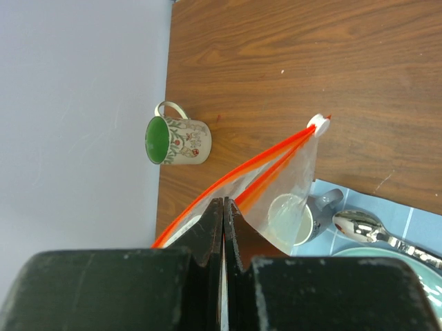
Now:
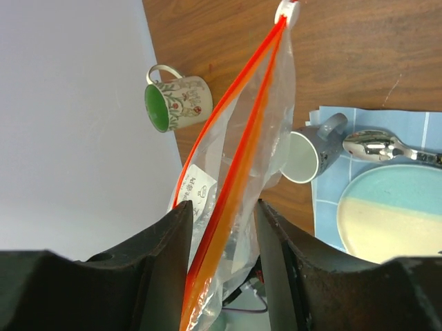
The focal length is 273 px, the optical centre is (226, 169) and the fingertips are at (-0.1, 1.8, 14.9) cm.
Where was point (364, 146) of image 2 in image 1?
[354, 225]
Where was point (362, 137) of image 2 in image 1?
[355, 216]
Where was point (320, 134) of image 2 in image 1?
[318, 203]
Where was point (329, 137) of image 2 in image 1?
[323, 208]
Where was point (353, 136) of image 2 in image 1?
[345, 214]
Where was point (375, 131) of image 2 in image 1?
[365, 213]
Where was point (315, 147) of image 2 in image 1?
[311, 214]
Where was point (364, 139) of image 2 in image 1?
[357, 219]
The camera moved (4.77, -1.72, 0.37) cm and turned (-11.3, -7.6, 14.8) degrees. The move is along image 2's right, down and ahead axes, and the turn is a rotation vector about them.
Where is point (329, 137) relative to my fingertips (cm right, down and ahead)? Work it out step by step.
In image 1: (323, 208)
Lens distortion: small
With the camera's turn undone = (323, 208) rotated by (11.3, 7.6, -14.8) degrees = (366, 123)
Shift in x = 366 - 329 = 37 px
Pixels from centre = 366 - 226 = 140 px
Depth = (focal length * move right - pixels from centre * move ahead) / shift = (273 * 4.77 - 140 * 0.37) / 37 = (1302.21 - 51.8) / 37 = 1250.41 / 37 = 33.8 cm
Right of the camera = (x - centre x) * depth / focal length = (329 - 226) * 33.8 / 273 = 12.8 cm
Down from the camera = (y - centre y) * depth / focal length = (137 - 169) * 33.8 / 273 = -4.0 cm
From the fingertips = (right, down, depth) - fingertips = (12.8, -4.0, 33.8) - (-0.1, 1.8, 14.9) = (12.9, -5.8, 18.9) cm
Would the fingertips close on that exact spot? no
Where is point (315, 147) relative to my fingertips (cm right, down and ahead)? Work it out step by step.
In image 1: (311, 214)
Lens distortion: small
With the camera's turn undone = (311, 214) rotated by (11.3, 7.6, -14.8) degrees = (354, 132)
Shift in x = 354 - 315 = 39 px
Pixels from centre = 354 - 226 = 128 px
Depth = (focal length * move right - pixels from centre * move ahead) / shift = (273 * 4.77 - 128 * 0.37) / 39 = (1302.21 - 47.36) / 39 = 1254.85 / 39 = 32.2 cm
Right of the camera = (x - centre x) * depth / focal length = (315 - 226) * 32.2 / 273 = 10.5 cm
Down from the camera = (y - centre y) * depth / focal length = (147 - 169) * 32.2 / 273 = -2.6 cm
From the fingertips = (right, down, depth) - fingertips = (10.5, -2.6, 32.2) - (-0.1, 1.8, 14.9) = (10.6, -4.4, 17.3) cm
Would the fingertips close on that exact spot? no
